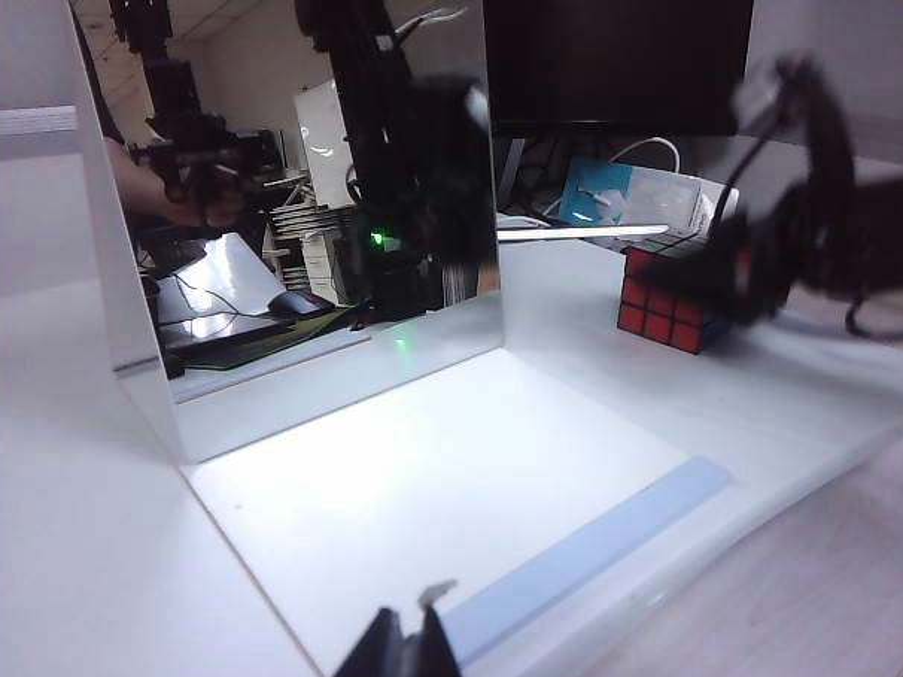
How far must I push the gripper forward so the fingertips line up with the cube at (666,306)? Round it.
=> 32 centimeters along the approach axis.
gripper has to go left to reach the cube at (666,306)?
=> no
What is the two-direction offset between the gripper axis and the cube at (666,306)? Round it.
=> The gripper should go 12 centimeters to the right and 10 centimeters down.
